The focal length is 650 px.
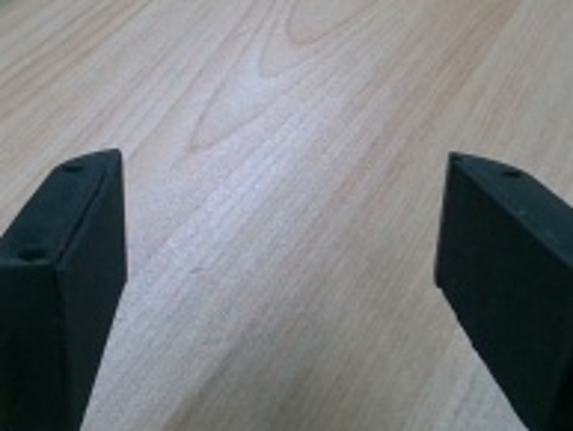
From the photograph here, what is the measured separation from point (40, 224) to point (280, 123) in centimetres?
9.6

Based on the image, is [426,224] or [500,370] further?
[426,224]

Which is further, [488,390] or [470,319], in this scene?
[488,390]

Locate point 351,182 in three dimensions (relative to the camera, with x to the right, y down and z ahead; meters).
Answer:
(0.015, -0.008, 0.156)

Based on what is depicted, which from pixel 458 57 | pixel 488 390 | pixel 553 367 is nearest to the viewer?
pixel 553 367

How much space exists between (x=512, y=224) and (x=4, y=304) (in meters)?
0.061

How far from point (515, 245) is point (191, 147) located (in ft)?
0.311

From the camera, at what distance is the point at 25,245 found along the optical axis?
0.236ft

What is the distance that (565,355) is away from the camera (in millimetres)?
75

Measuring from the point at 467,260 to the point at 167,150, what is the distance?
87 millimetres

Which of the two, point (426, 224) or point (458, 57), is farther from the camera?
point (458, 57)

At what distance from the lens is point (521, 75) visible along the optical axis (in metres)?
0.177

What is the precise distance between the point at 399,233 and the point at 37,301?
9.5 cm

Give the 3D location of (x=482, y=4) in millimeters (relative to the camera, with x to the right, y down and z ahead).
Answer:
(57, -62, 192)

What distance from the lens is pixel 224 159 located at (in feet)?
0.518

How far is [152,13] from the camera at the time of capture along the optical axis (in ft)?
0.609

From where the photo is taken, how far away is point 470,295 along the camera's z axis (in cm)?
9.5

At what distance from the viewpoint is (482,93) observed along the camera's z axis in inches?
6.80

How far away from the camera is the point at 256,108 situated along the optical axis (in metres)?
0.167

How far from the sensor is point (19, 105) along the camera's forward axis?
164mm

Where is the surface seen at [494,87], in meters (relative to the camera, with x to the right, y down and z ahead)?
(0.054, -0.034, 0.174)

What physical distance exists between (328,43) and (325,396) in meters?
0.099

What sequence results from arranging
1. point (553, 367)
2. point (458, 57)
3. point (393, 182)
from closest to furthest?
point (553, 367), point (393, 182), point (458, 57)
